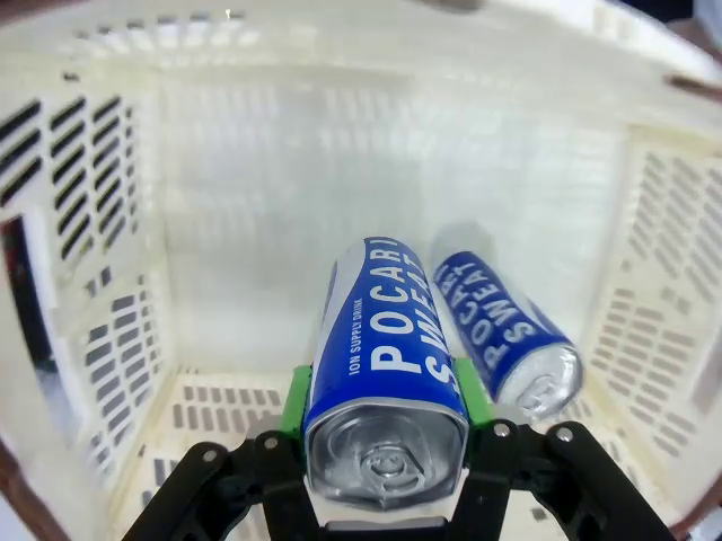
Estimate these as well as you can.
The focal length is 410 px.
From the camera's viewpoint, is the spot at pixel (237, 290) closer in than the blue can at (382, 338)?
nope

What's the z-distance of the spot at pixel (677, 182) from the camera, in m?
0.225

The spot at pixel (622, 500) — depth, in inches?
2.9

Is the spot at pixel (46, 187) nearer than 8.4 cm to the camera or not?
nope

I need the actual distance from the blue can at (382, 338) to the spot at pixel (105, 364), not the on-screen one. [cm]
16.4

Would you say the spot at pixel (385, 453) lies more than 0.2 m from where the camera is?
nope

